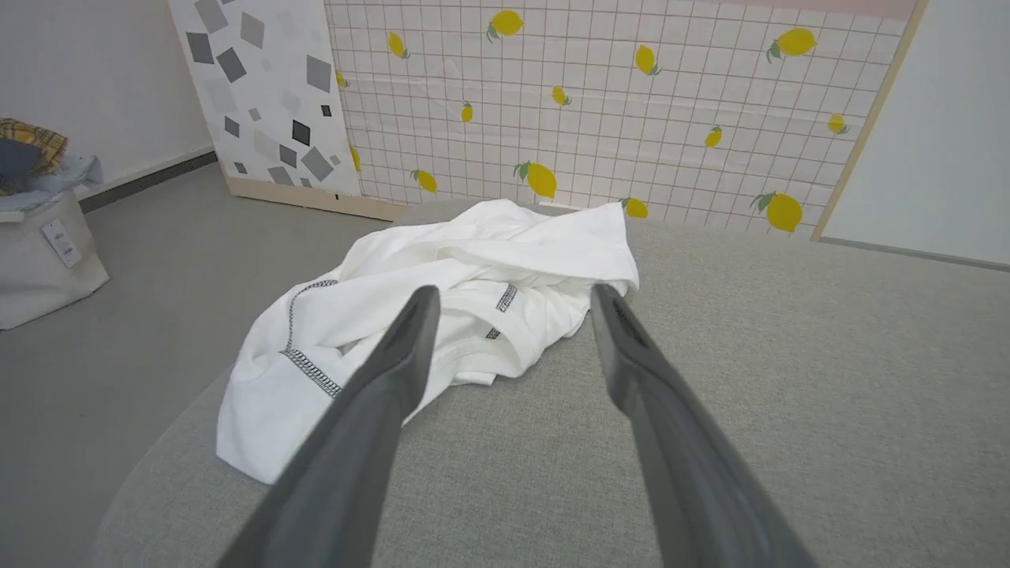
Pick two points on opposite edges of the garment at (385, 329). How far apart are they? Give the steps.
Real size ≈ 34.0 cm
Endpoints: (223, 400), (624, 227)
Apparent size = √((624 − 223)² + (400 − 227)²) = 437 px
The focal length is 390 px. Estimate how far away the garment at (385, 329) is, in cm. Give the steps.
Distance from the camera = focal length × real size / apparent size = 390 × 34.0 / 437 = 30.3 cm
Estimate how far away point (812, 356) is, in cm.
28.0
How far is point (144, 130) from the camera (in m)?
1.392
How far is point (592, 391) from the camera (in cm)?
26.2
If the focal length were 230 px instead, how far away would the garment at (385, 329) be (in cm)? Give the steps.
Distance from the camera = focal length × real size / apparent size = 230 × 34.0 / 437 = 17.9 cm
